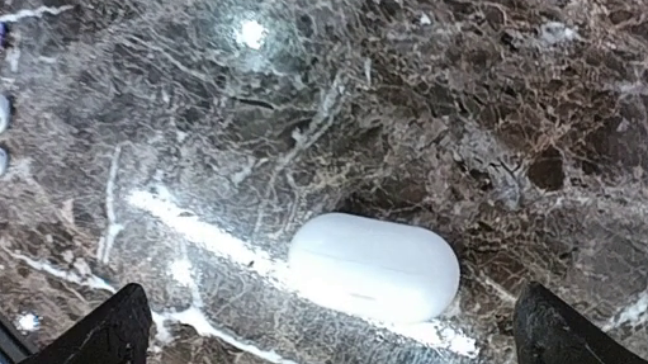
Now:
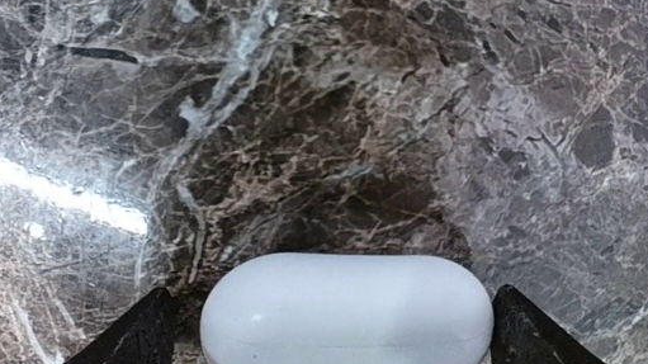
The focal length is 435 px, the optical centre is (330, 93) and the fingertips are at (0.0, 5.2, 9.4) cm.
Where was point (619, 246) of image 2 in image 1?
[577, 255]
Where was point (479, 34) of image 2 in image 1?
[457, 99]
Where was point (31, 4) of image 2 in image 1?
[219, 74]
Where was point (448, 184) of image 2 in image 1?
[435, 188]
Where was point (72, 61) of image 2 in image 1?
[239, 105]
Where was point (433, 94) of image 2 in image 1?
[426, 133]
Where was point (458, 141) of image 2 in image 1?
[442, 162]
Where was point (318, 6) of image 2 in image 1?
[365, 84]
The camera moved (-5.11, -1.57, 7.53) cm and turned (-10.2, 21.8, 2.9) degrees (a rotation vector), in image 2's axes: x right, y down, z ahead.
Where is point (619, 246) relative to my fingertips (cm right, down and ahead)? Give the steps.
Match in image 1: (577, 255)
Lens distortion: significant, but it mostly cancels in the depth
With the camera's turn undone = (577, 255) rotated by (10.2, -21.8, -2.9) degrees = (388, 150)
Parallax in x = 388 - 619 = -231 px
Pixels from centre = 388 - 330 = 58 px
Depth = (focal length * move right - pixels from centre * move ahead) / parallax = (435 * (-5.11) - 58 * 7.53) / (-231) = (-2222.85 - 436.74) / (-231) = -2659.59 / (-231) = 11.5 cm
Right of the camera ~ 9.5 cm
Down from the camera ~ 5.0 cm
From the fingertips = (right, down, depth) - fingertips = (9.5, 5.0, 11.5) - (0.0, 5.2, 9.4) = (9.5, -0.2, 2.1) cm
If I closed now, would that point be between the fingertips? no
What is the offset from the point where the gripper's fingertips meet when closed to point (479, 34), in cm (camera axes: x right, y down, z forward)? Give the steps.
Match in image 1: (457, 99)
Lens distortion: small
With the camera's turn undone = (457, 99) rotated by (10.2, -21.8, -2.9) degrees = (286, 19)
Parallax in x = 286 - 479 = -193 px
Pixels from centre = 286 - 330 = -44 px
Depth = (focal length * move right - pixels from centre * move ahead) / parallax = (435 * (-5.11) - (-44) * 7.53) / (-193) = (-2222.85 - (-331.32)) / (-193) = -1891.53 / (-193) = 9.8 cm
Right of the camera ~ 3.5 cm
Down from the camera ~ -1.4 cm
From the fingertips = (right, down, depth) - fingertips = (3.5, -1.4, 9.8) - (0.0, 5.2, 9.4) = (3.5, -6.6, 0.4) cm
If I closed now, would that point be between the fingertips? no
